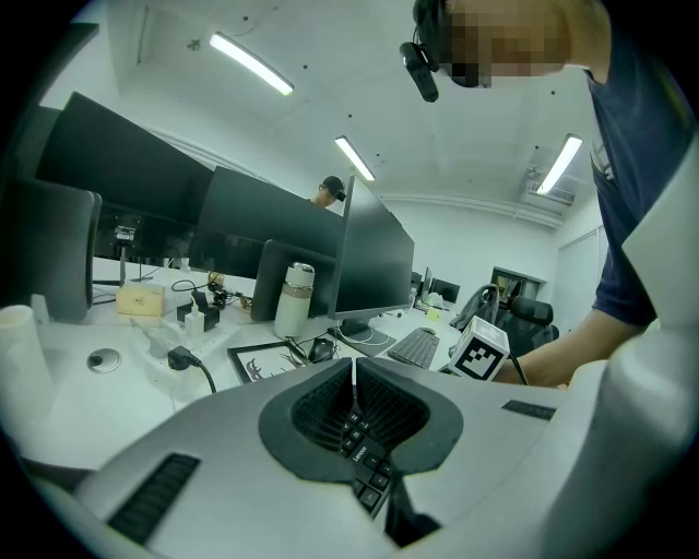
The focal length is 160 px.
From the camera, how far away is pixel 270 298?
44.3cm

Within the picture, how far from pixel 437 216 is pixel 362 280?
364.0 centimetres

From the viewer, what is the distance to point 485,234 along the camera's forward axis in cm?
271.5

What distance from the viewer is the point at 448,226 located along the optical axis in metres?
3.099

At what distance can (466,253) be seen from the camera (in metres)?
2.895

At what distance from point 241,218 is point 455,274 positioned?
352.4cm

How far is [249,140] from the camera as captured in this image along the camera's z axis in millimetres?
1955

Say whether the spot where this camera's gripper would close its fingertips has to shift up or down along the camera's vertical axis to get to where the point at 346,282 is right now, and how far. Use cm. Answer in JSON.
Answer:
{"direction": "up", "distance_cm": 4.4}

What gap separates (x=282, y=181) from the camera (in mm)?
2686

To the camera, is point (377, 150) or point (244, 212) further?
point (377, 150)

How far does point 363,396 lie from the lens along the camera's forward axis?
0.094 m

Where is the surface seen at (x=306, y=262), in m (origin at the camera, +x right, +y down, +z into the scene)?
(-0.146, -0.051, 0.533)

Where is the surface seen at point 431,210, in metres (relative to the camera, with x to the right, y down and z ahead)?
(1.802, -1.503, 3.286)

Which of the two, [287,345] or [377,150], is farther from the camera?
[377,150]

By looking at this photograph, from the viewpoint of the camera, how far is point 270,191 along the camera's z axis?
1.768 ft

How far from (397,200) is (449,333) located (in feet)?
11.743

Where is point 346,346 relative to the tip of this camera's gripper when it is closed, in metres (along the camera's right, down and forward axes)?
(-0.019, 0.157, 0.370)

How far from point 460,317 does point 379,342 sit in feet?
3.219

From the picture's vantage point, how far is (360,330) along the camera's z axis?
0.606 m

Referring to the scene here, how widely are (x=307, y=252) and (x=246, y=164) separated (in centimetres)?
277.0

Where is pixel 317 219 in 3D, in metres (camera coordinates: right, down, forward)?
(-0.145, -0.253, 0.689)

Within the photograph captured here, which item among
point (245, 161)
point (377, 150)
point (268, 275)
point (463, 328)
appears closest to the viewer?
point (268, 275)

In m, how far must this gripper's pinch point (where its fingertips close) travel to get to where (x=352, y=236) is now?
0.274

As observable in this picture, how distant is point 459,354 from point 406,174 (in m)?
4.079

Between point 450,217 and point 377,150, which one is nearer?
point 377,150

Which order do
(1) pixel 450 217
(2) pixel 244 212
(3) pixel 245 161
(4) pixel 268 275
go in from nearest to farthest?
1. (4) pixel 268 275
2. (2) pixel 244 212
3. (3) pixel 245 161
4. (1) pixel 450 217

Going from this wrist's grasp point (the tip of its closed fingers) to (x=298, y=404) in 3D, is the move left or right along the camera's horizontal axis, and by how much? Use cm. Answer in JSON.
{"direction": "left", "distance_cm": 3.0}
